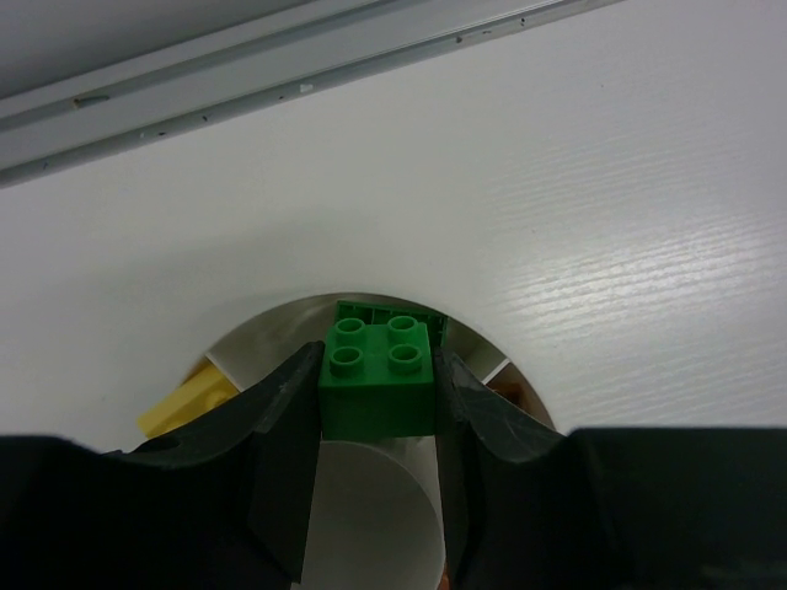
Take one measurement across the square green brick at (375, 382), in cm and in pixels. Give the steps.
Physical size ≈ 3.5 cm
Edges: (373, 325), (378, 437)
Size in pixels = sqrt((378 - 373)^2 + (437 - 325)^2) = 112 px
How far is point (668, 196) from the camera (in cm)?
23.8
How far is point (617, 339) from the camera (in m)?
0.24
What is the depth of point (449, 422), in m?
0.09
